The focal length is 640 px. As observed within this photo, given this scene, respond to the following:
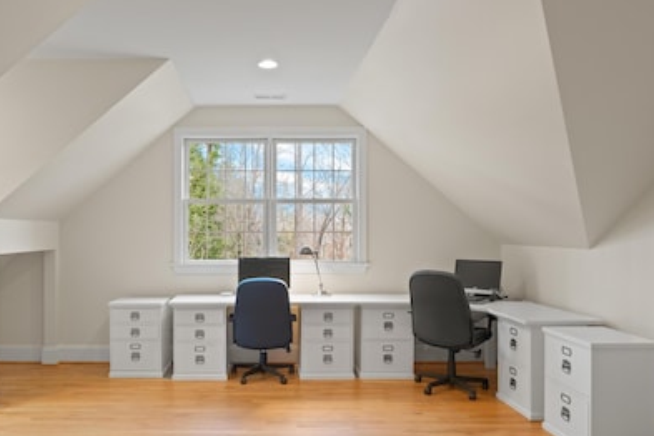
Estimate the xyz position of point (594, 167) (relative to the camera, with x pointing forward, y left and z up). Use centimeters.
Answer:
(371, -148, 28)

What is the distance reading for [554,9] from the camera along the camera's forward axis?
2827 mm

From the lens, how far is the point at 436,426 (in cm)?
416

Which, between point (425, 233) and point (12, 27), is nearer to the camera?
point (12, 27)

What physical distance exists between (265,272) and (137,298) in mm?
1238

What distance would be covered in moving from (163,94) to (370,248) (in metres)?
2.48

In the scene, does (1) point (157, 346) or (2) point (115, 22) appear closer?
(2) point (115, 22)

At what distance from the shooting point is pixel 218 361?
17.9ft

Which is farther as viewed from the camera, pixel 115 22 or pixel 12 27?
pixel 115 22

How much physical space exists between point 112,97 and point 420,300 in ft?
9.12

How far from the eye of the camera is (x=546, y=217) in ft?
15.4

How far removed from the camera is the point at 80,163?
495 centimetres

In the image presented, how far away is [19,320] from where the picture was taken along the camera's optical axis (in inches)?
236

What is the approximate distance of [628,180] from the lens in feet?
12.6

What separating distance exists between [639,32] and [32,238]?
4656 millimetres

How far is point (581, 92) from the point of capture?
3.23 meters

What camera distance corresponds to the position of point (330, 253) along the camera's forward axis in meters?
6.37

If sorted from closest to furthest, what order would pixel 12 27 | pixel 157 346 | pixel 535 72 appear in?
pixel 12 27 → pixel 535 72 → pixel 157 346

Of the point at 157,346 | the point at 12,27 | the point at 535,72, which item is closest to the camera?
the point at 12,27

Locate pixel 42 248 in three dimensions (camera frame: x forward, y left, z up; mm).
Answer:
(5568, 2575, -278)

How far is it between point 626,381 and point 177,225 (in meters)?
4.09

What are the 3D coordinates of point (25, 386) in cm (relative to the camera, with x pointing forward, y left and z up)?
(503, 249, -139)

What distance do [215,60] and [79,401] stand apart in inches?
107
